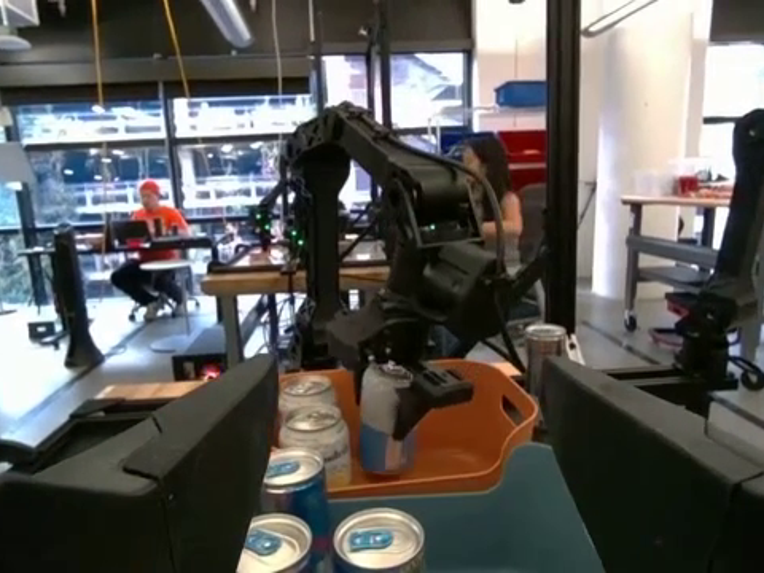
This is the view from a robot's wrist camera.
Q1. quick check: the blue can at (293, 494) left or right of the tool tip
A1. Left.

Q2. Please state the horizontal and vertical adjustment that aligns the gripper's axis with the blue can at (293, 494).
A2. Left 6.1 cm, down 20.2 cm.

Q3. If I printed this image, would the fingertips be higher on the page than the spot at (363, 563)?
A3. Yes.

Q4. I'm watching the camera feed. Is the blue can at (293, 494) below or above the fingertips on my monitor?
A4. Below.

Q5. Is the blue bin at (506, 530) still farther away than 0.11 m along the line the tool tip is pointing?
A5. Yes.

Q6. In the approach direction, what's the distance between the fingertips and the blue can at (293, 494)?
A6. 19.5 cm.

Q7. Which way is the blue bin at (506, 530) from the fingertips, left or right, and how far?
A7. Right 11.1 cm.

